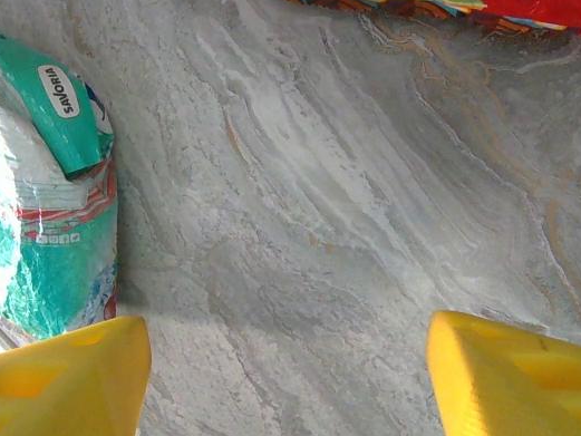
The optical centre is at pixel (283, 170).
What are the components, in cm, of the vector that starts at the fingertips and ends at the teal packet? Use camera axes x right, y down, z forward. [-9.6, -4.8, 6.6]
